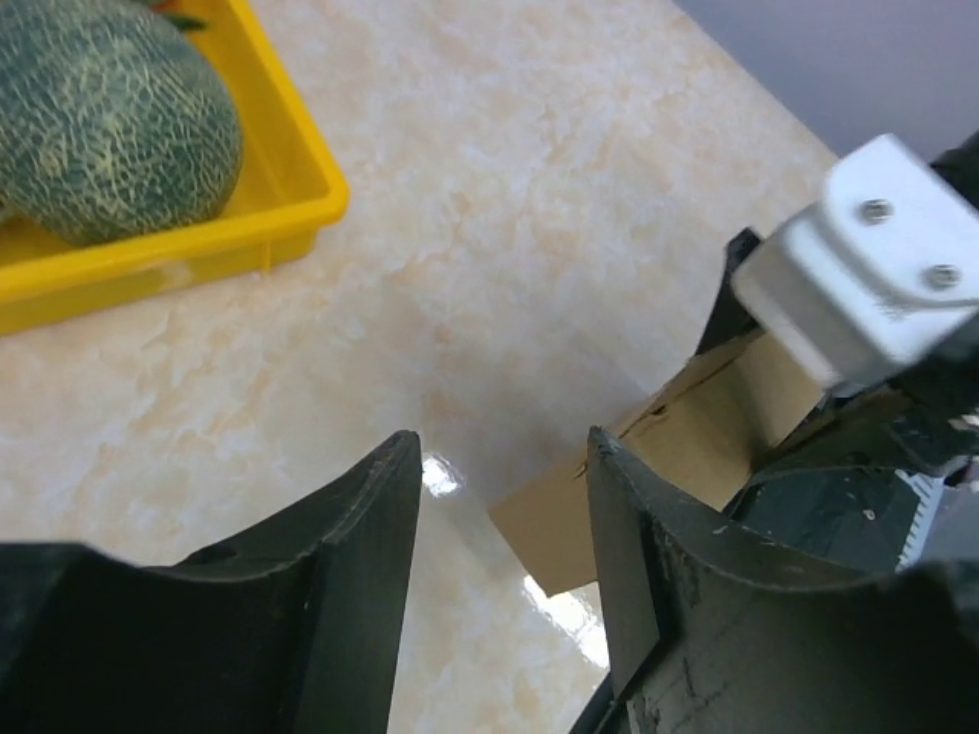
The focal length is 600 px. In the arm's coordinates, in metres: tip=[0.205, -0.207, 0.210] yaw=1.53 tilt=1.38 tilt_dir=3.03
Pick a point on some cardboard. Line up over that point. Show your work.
Cardboard: pixel (739, 396)
Spot straight below the gripper: (380, 572)
Offset right in the picture ≈ 0.140 m
Offset up in the picture ≈ 0.067 m
Picture right, in the arm's axes = (cos(yaw), sin(yaw)) = (cos(1.53), sin(1.53)) = (0.041, 0.999)
Picture up, in the arm's axes = (-sin(yaw), cos(yaw)) = (-0.999, 0.041)
Move = offset right * picture right + offset up * picture up = 0.140 * (0.041, 0.999) + 0.067 * (-0.999, 0.041) = (-0.061, 0.143) m
Target = tip + move = (0.205, -0.207) + (-0.061, 0.143) = (0.144, -0.064) m
Length of the move = sqrt((-0.061)^2 + 0.143^2) = 0.155 m
Lined up before the move (within 0.02 m)? 0.155 >= 0.02, so no
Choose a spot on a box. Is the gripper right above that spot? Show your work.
Box: pixel (291, 191)
Spot straight below the gripper: (380, 572)
Offset right in the picture ≈ -0.082 m
Offset up in the picture ≈ 0.219 m
Picture right, in the arm's axes = (cos(yaw), sin(yaw)) = (cos(1.53), sin(1.53)) = (0.041, 0.999)
Picture up, in the arm's axes = (-sin(yaw), cos(yaw)) = (-0.999, 0.041)
Move = offset right * picture right + offset up * picture up = -0.082 * (0.041, 0.999) + 0.219 * (-0.999, 0.041) = (-0.222, -0.073) m
Target = tip + move = (0.205, -0.207) + (-0.222, -0.073) = (-0.017, -0.280) m
Length of the move = sqrt((-0.222)^2 + (-0.073)^2) = 0.234 m
Lined up (within 0.02 m)? 0.234 >= 0.02, so no
